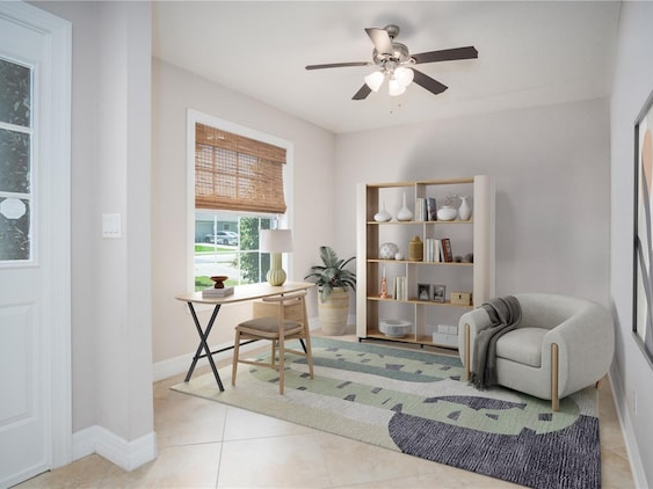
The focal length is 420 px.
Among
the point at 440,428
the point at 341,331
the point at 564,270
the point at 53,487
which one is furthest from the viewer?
the point at 341,331

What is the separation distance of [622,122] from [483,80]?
1336mm

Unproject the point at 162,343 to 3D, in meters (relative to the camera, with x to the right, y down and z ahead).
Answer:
(-1.39, 0.85, 3.62)

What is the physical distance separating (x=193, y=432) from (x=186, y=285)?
1.51 metres

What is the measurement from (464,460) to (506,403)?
889mm

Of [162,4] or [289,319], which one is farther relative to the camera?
[289,319]

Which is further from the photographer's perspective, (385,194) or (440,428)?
(385,194)

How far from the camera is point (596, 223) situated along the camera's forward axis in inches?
164

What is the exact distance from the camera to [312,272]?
5346 millimetres

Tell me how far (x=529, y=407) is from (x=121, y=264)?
2.76 meters

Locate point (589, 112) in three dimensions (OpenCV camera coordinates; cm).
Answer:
(272, -136, 422)

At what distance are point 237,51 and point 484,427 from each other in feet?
10.7

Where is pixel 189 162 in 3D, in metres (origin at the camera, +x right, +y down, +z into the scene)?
(-1.23, -0.74, 3.81)

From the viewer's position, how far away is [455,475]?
209cm

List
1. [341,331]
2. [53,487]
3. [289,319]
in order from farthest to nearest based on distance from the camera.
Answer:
[341,331] → [289,319] → [53,487]

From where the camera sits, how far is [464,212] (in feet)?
14.0

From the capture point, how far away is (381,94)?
426 cm

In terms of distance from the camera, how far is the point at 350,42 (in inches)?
123

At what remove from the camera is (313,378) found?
3.49m

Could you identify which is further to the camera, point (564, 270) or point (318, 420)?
point (564, 270)

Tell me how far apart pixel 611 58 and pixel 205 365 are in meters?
4.36

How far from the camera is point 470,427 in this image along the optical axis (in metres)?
2.57

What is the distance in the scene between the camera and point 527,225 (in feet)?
14.9
